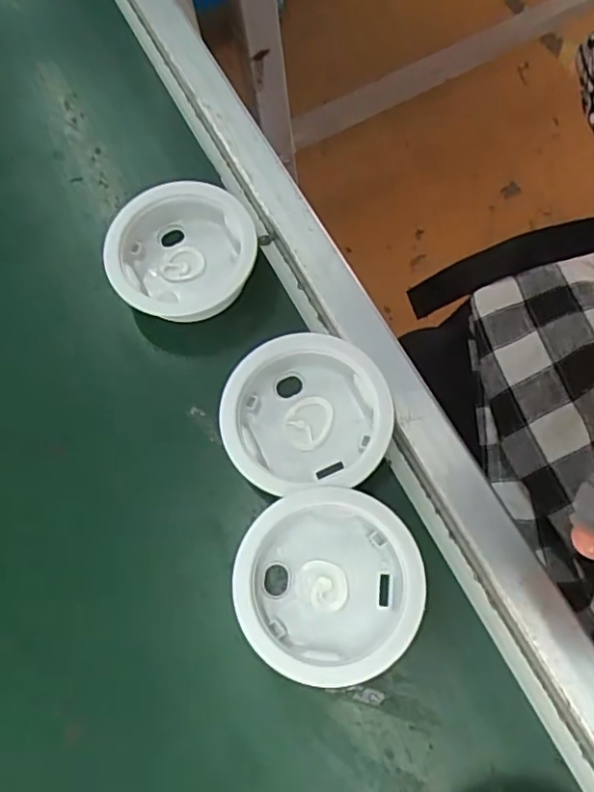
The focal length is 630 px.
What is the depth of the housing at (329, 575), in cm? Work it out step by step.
Edge pixels: (329, 486), (329, 689)
Physical size ≈ 8.2 cm
Apparent size = 689 - 486 = 203 px
Depth = focal length · physical size / apparent size = 630 · 8.2 / 203 = 25.4 cm
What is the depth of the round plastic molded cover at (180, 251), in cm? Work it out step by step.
Edge pixels: (103, 249), (258, 249)
Physical size ≈ 7.7 cm
Apparent size = 258 - 103 = 155 px
Depth = focal length · physical size / apparent size = 630 · 7.7 / 155 = 31.3 cm
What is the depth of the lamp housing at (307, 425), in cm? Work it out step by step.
Edge pixels: (219, 415), (394, 415)
Physical size ≈ 7.7 cm
Apparent size = 394 - 219 = 175 px
Depth = focal length · physical size / apparent size = 630 · 7.7 / 175 = 27.7 cm
